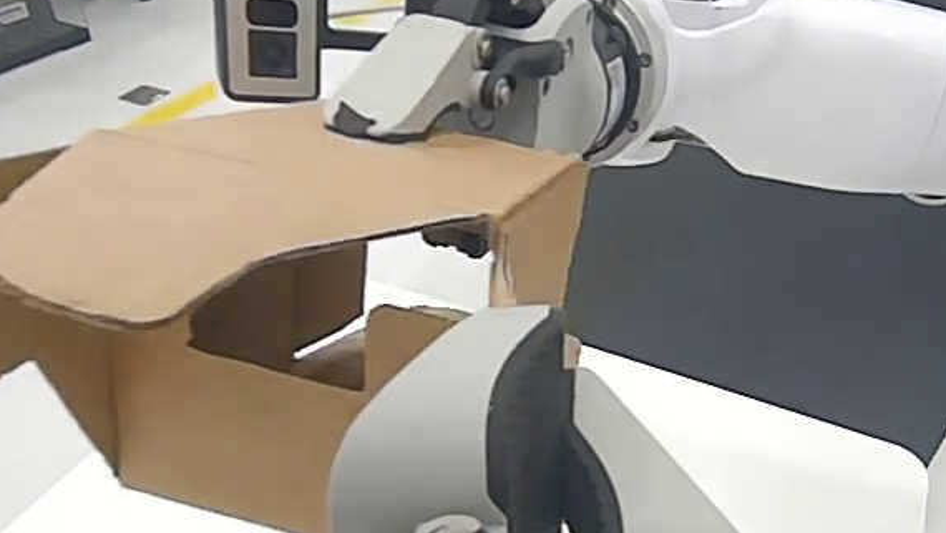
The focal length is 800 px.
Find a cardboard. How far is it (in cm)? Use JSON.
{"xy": [180, 273], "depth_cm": 12.4}
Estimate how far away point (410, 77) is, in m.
0.192
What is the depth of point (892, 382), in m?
1.259
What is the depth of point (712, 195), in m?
1.179
